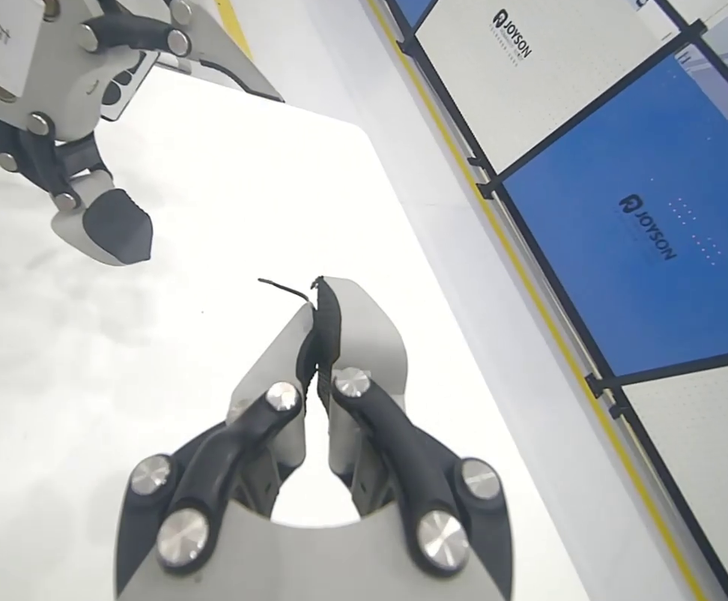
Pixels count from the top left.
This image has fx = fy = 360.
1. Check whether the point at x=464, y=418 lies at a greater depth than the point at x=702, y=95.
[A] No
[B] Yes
[A] No
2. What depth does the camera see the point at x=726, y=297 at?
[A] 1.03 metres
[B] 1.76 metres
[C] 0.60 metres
[B] 1.76 metres
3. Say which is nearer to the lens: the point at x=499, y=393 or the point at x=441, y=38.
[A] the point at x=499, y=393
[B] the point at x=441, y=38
[A] the point at x=499, y=393
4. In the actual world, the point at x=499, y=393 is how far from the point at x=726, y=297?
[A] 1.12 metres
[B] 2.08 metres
[A] 1.12 metres
